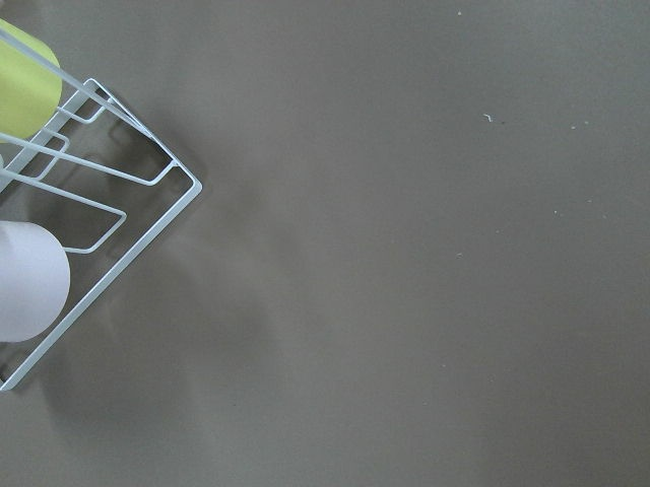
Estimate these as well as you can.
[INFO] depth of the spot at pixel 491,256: 34 centimeters
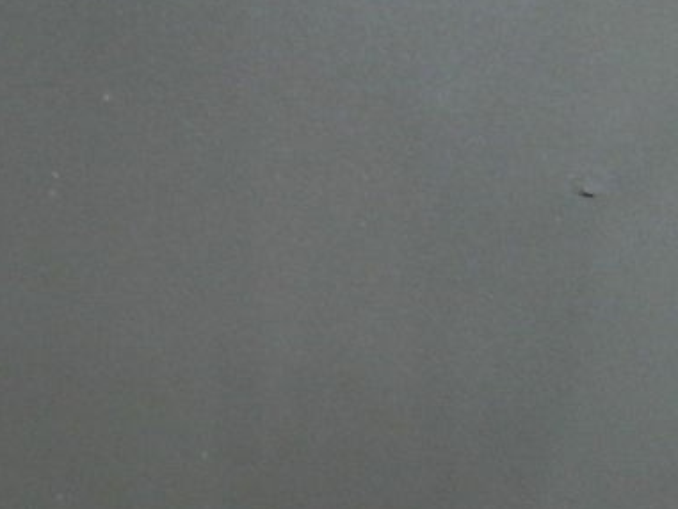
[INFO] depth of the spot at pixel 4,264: 16 centimeters
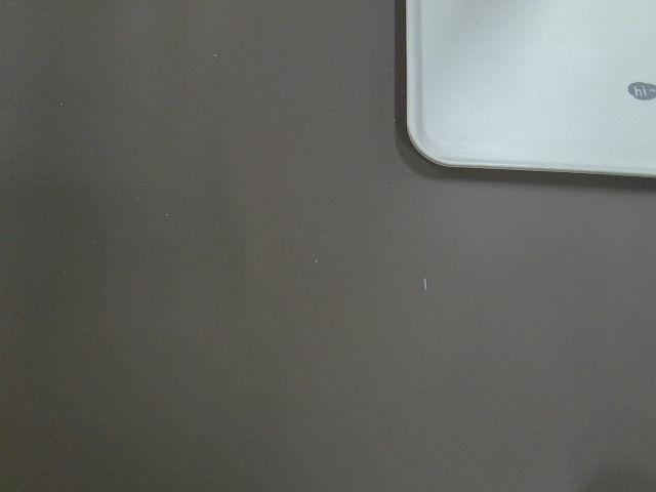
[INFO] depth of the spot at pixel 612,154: 38 centimeters
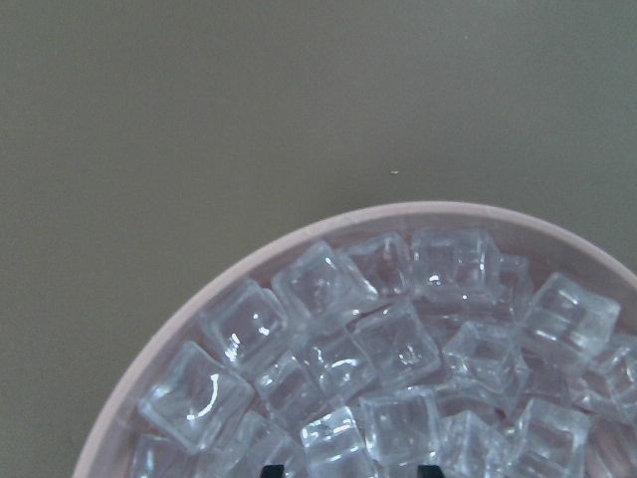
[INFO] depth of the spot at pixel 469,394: 17 centimeters
